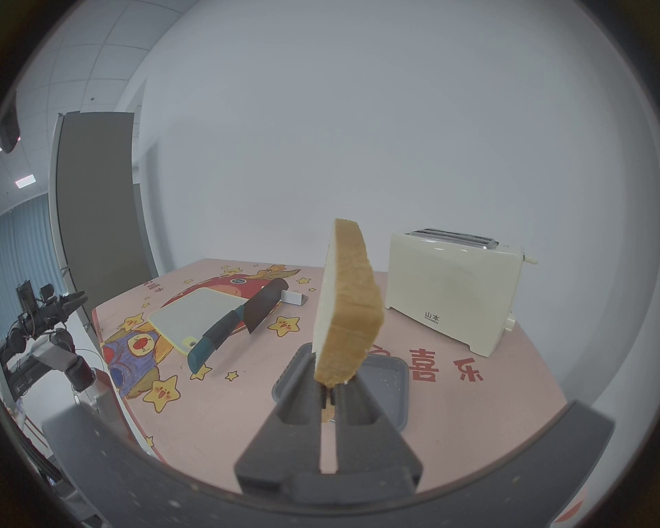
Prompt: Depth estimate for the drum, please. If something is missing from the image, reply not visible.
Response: not visible

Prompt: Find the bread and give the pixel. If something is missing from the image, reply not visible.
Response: 347,303

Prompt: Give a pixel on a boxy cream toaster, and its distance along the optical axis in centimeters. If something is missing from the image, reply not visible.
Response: 454,289, 22.1 centimeters

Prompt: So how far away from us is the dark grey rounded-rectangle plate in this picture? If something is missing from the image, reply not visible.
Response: Depth: 19.3 centimeters.

